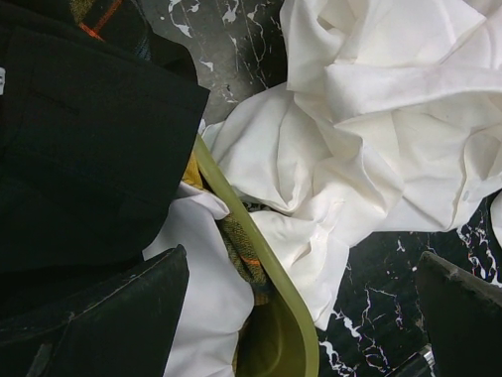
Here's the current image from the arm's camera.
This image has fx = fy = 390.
To place the white shirt located at [410, 117] at the black garment located at [83, 147], the robot would have to move it horizontally to the left in the image.
versus the white shirt located at [410, 117], the green basket located at [292, 345] in camera depth: closer
Sliding the black garment located at [83, 147] over to the green basket located at [292, 345] would move it in the image in this vertical direction: down.
